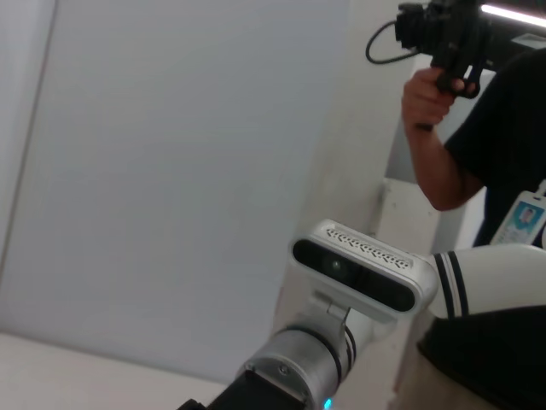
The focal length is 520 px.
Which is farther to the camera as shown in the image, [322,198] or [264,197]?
[322,198]

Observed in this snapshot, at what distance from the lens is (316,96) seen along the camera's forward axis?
71.8 centimetres

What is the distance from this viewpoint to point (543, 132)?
2.548ft

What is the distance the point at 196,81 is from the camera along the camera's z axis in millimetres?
713

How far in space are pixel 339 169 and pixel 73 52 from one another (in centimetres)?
86.0

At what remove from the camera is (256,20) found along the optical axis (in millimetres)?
709

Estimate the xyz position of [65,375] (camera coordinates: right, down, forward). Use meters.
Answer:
(-0.242, 0.201, 0.628)

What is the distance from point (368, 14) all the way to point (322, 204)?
50.0 centimetres

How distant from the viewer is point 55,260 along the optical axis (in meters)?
0.72

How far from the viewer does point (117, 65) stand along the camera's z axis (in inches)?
27.87

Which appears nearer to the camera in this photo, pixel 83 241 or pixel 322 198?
pixel 83 241

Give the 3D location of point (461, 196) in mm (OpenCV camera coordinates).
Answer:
(345, -18, 929)

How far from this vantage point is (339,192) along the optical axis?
1.44 metres

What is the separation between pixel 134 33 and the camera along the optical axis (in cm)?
70.6

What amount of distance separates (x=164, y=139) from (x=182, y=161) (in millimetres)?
39

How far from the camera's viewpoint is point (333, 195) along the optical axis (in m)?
1.43

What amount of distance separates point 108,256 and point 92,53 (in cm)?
27.7

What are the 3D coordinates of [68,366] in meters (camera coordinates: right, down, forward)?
(-0.247, 0.197, 0.652)

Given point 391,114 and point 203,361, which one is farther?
point 391,114

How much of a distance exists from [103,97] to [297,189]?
292 mm

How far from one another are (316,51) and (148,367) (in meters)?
0.49
